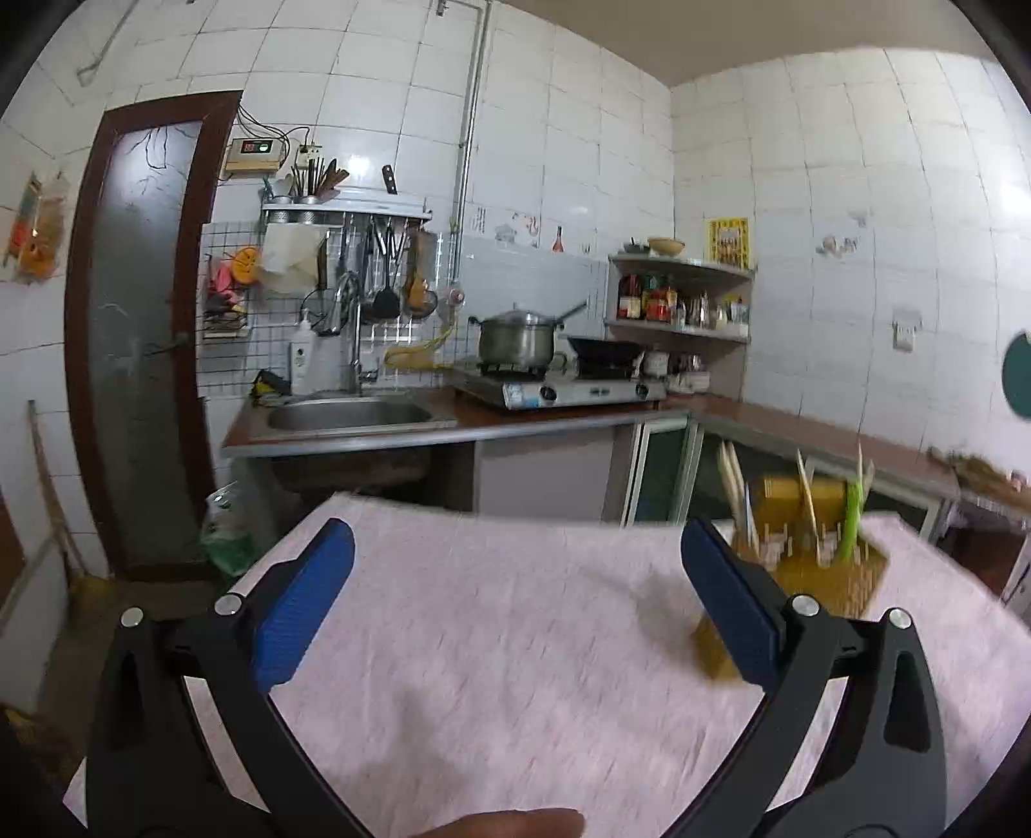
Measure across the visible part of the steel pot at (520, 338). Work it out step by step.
Real size: about 17.9 cm
Edge pixels: (527, 311), (534, 367)
Size in the image = sqrt((534 - 527)^2 + (367 - 311)^2) = 56 px
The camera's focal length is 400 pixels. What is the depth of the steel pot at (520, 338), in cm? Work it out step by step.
Depth = focal length * real size / size in the image = 400 * 17.9 / 56 = 127.9 cm
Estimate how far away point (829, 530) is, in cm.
28.5
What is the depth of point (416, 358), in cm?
142.1
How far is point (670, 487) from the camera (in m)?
1.536
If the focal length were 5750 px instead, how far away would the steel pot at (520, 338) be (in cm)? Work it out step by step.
Depth = focal length * real size / size in the image = 5750 * 17.9 / 56 = 1837.9 cm
